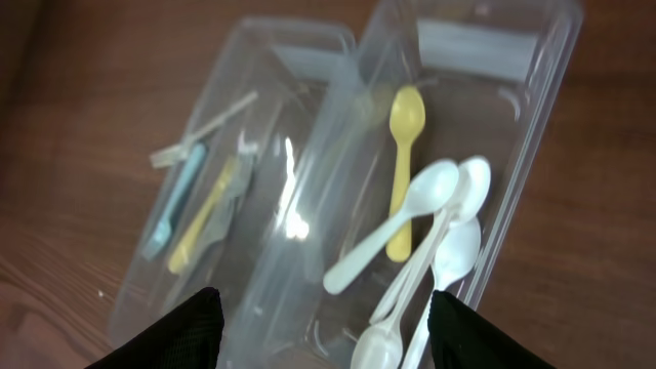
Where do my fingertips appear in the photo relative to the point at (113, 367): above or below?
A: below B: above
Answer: B
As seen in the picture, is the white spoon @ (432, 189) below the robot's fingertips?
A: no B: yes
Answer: A
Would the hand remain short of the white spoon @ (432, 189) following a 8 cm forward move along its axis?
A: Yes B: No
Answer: A
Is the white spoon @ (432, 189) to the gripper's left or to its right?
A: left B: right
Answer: B
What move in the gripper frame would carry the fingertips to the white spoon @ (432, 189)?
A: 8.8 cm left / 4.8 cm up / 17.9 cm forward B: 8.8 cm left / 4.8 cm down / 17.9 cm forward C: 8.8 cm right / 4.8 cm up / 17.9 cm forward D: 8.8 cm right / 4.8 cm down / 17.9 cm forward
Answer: D
